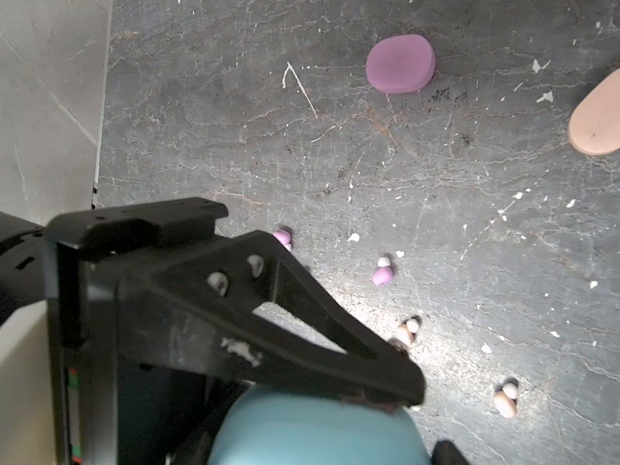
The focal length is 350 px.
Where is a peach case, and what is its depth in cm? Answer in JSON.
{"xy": [619, 106], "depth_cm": 23.8}
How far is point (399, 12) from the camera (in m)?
0.324
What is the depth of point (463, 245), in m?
0.322
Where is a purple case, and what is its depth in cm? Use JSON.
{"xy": [399, 64], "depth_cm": 30.5}
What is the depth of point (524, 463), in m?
0.319
